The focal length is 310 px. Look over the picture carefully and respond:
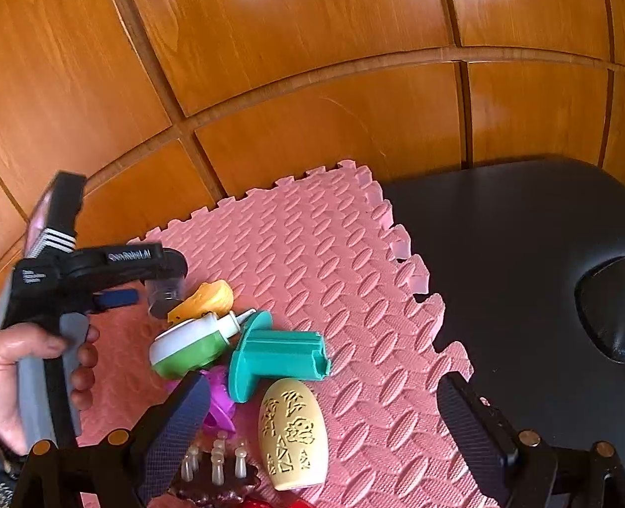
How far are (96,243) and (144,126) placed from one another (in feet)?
0.80

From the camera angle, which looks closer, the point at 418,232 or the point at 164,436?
the point at 164,436

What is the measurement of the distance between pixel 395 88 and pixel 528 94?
0.23 meters

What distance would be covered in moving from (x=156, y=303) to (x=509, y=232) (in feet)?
1.19

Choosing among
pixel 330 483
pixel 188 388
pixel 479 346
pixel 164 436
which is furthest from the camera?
pixel 479 346

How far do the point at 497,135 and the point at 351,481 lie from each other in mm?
496

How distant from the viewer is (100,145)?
1.150 feet

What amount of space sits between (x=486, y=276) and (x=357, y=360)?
135 millimetres

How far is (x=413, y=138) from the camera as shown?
1.335 feet

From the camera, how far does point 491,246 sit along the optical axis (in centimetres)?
26.1

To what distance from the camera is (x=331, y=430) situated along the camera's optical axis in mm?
173

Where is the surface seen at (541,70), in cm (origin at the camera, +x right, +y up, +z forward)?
(35.3, 30.5, 31.8)

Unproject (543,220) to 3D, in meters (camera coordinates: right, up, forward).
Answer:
(0.264, 0.047, 0.278)

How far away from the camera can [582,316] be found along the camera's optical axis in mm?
190

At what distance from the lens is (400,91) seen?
1.187ft

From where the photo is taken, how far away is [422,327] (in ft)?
0.69

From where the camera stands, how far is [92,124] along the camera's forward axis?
327 mm

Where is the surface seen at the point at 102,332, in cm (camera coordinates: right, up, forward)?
(-26.5, -9.1, 31.0)

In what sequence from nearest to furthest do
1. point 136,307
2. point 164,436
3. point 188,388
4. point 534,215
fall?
point 164,436, point 188,388, point 534,215, point 136,307

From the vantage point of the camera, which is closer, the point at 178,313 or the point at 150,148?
the point at 178,313

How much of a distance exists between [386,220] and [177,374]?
24.2cm

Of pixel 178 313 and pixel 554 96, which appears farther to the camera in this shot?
pixel 554 96

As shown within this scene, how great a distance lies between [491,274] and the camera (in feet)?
0.77
